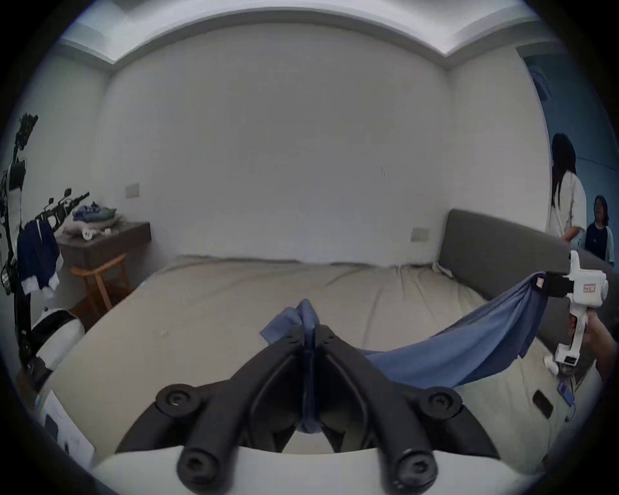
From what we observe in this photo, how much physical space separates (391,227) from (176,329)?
128.6cm

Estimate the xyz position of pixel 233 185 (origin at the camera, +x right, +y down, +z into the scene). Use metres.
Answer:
(-0.456, -0.373, 0.991)

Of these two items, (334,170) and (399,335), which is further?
(334,170)

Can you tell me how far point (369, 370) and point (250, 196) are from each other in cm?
109.0

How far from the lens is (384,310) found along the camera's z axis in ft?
2.336

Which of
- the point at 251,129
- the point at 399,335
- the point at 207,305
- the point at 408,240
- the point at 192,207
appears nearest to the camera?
the point at 399,335

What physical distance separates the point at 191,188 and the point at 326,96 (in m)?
1.011

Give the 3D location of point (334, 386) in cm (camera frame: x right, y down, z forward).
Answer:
(1.2, 6.6, 7.0)

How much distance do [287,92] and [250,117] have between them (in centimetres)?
27.5

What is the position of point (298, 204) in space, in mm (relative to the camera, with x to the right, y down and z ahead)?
(-71, -260, 1063)

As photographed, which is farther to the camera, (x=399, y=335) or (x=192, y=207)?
(x=192, y=207)

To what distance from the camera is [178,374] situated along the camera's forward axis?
1.055ft

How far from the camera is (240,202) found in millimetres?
1028

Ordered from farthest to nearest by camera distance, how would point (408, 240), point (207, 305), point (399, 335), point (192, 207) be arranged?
point (408, 240) > point (192, 207) > point (207, 305) > point (399, 335)

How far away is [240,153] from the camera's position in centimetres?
93.7

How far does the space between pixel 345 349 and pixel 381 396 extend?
0.036 meters

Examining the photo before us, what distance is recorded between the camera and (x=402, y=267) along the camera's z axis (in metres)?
1.230

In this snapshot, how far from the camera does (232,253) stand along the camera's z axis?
1.119 meters

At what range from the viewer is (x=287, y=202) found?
41.50 inches

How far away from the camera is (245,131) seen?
89.8 cm

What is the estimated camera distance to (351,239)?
116.1 cm

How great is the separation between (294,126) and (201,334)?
1111mm

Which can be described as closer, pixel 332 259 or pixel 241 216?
pixel 241 216
